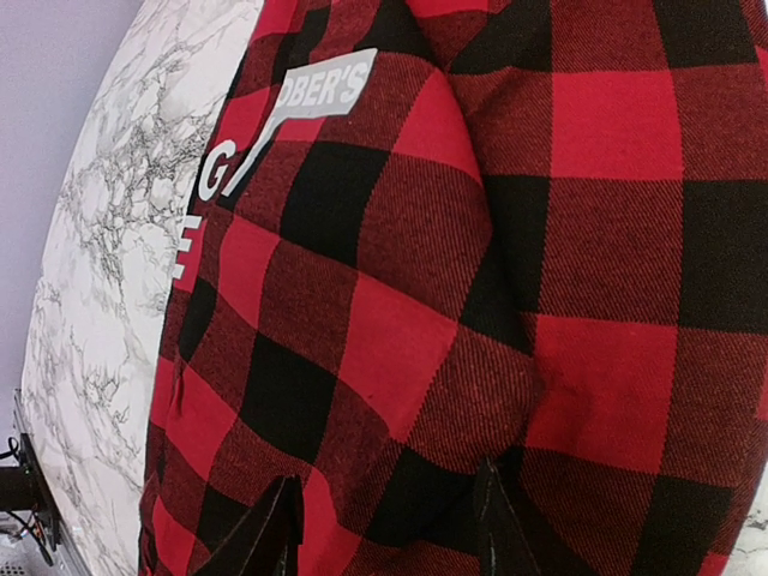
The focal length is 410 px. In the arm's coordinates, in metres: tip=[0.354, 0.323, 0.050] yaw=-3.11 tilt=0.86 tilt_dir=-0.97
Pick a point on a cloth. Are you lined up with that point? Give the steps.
Cloth: pixel (473, 240)
Spot straight below the gripper: (399, 485)
Error right in the image ≈ 0.024 m
Error up in the image ≈ 0.062 m
Image right, in the arm's axes = (cos(yaw), sin(yaw)) = (cos(-3.11), sin(-3.11)) = (-1.000, -0.032)
Image up, in the arm's axes = (-sin(yaw), cos(yaw)) = (0.032, -1.000)
Move = error right * image right + error up * image up = 0.024 * (-1.000, -0.032) + 0.062 * (0.032, -1.000) = (-0.022, -0.063) m
New position = tip + move = (0.354, 0.323) + (-0.022, -0.063) = (0.332, 0.260) m
Distance to move = sqrt((-0.022)^2 + (-0.063)^2) = 0.067 m
Lined up (within 0.02 m)? 0.067 >= 0.02, so no
